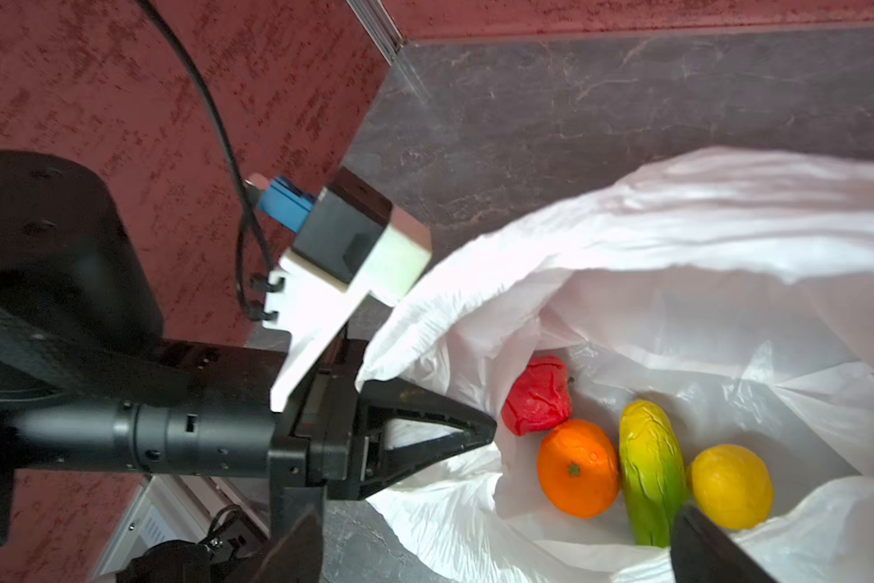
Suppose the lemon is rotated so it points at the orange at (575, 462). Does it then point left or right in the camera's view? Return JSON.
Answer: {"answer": "left"}
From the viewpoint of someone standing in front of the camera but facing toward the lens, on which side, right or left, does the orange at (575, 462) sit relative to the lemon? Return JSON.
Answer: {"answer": "right"}
